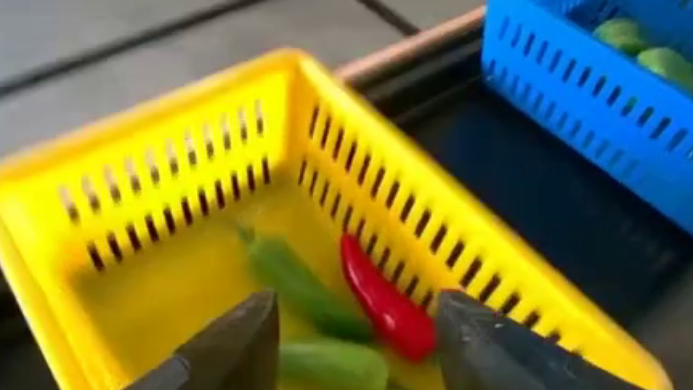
nearer to lens (pixel (50, 79) / the yellow basket @ (121, 188)) = The yellow basket @ (121, 188).
pixel (268, 20) z-depth = 182 centimeters.
pixel (345, 36) distance from lens = 180 centimeters.
